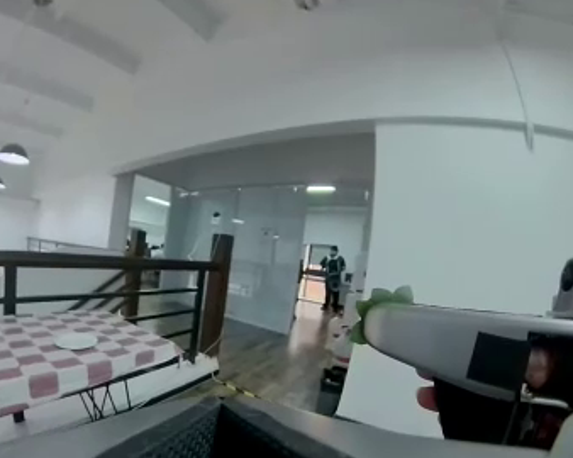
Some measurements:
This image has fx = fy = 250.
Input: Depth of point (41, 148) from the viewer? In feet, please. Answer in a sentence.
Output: The photo places point (41, 148) at a depth of 13.7 ft.
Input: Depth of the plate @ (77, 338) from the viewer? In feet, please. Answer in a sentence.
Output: The photo places the plate @ (77, 338) at a depth of 2.1 ft.
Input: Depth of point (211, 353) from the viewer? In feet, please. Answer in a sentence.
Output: The photo places point (211, 353) at a depth of 6.9 ft.
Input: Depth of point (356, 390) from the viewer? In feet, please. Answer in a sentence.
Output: The photo places point (356, 390) at a depth of 5.3 ft.
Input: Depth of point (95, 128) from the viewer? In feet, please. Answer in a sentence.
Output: The photo places point (95, 128) at a depth of 11.8 ft.
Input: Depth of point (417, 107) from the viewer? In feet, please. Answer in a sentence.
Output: The photo places point (417, 107) at a depth of 5.6 ft.
